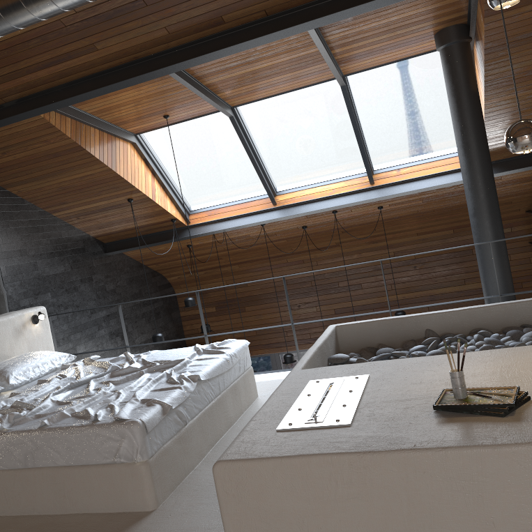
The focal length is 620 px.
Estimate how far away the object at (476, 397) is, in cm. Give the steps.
Endpoints: (437, 398), (517, 396)
True span ≈ 30.0 cm
Span in the image = √((517 − 437)² + (398 − 396)²) = 80 px
Distance = focal length × true span / span in the image = 620 × 30.0 / 80 = 232.5 cm
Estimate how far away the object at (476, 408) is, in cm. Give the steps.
Endpoints: (435, 405), (525, 403)
True span ≈ 33.7 cm
Span in the image = √((525 − 435)² + (405 − 403)²) = 90 px
Distance = focal length × true span / span in the image = 620 × 33.7 / 90 = 232.2 cm
